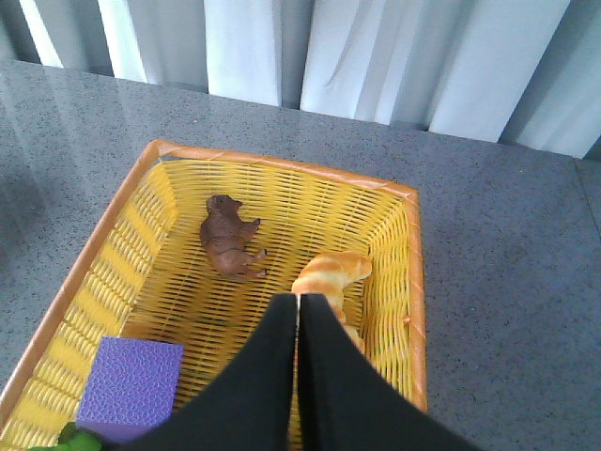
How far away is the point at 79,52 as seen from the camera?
0.654 meters

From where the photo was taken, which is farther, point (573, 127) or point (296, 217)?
point (573, 127)

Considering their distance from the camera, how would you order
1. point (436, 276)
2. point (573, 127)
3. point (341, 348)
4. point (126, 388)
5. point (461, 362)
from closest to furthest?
point (341, 348)
point (126, 388)
point (461, 362)
point (436, 276)
point (573, 127)

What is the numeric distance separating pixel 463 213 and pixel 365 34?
24.1 centimetres

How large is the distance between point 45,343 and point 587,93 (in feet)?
2.063

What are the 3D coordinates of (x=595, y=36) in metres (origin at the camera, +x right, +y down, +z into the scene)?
(0.331, -0.198, 0.517)

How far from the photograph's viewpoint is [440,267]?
504mm

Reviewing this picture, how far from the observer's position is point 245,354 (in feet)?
0.268

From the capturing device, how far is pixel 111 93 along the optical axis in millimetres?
628

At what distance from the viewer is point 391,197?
48.6 cm

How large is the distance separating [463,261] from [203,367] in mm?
297

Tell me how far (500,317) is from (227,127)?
395mm

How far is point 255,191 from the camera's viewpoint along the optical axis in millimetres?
494

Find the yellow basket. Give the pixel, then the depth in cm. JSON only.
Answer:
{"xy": [408, 283], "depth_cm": 41.6}

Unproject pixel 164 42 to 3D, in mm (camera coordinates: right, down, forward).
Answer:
(-179, -232, 629)

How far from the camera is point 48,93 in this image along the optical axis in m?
0.613

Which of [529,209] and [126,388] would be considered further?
[529,209]

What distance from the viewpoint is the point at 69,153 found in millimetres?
553
